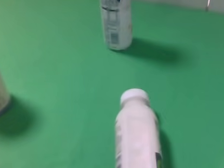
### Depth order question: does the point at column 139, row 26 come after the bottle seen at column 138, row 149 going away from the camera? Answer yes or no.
Yes.

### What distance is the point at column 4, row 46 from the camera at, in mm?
Approximately 608 millimetres.

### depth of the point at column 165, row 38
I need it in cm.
Approximately 59.9 centimetres.

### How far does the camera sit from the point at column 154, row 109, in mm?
Approximately 469 millimetres.

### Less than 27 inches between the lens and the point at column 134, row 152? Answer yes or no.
Yes.

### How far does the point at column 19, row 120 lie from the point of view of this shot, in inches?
Approximately 18.5 inches.

